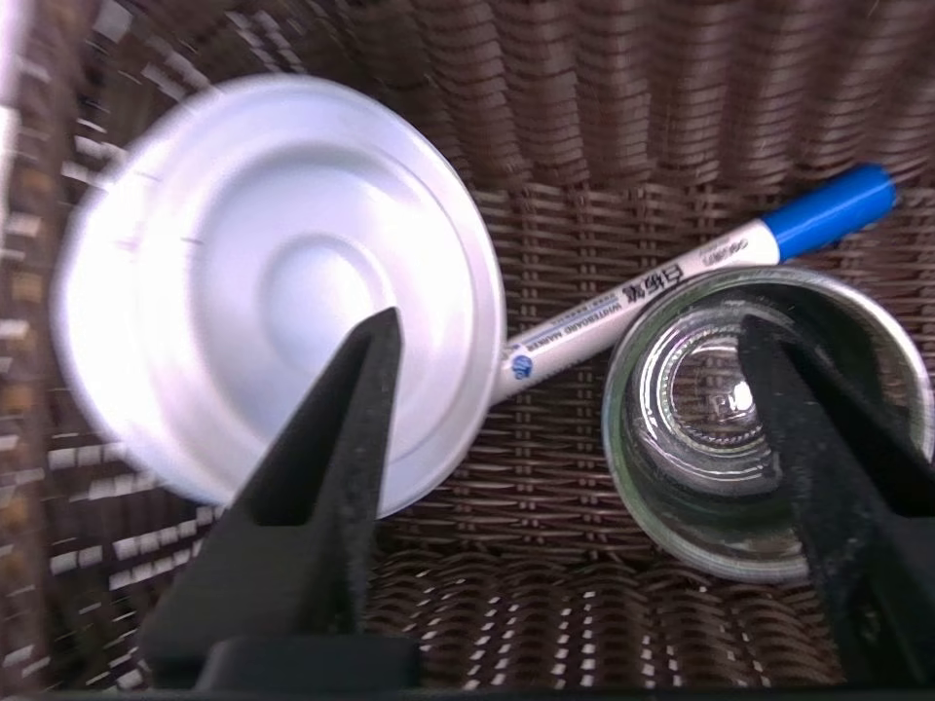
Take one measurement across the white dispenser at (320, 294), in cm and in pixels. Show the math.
Actual size ≈ 11.2 cm
Endpoints: (59, 275), (504, 308)
Apparent size = √((504 - 59)² + (308 - 275)²) = 446 px
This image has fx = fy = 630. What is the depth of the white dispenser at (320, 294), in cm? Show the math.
Depth = focal length · actual size / apparent size = 630 · 11.2 / 446 = 15.8 cm
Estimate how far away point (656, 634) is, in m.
0.178
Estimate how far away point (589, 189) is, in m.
0.223
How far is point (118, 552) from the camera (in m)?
0.150
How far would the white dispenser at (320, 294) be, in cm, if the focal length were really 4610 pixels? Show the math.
Depth = focal length · actual size / apparent size = 4610 · 11.2 / 446 = 115.8 cm
